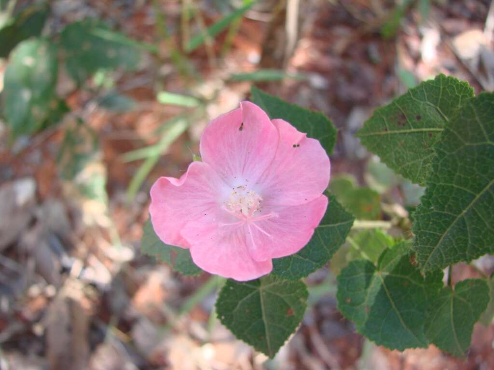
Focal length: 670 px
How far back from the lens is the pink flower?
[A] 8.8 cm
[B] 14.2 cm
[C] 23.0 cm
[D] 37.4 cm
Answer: C
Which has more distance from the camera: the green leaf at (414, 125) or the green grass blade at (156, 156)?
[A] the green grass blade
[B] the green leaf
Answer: A
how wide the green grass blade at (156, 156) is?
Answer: 0.6 cm
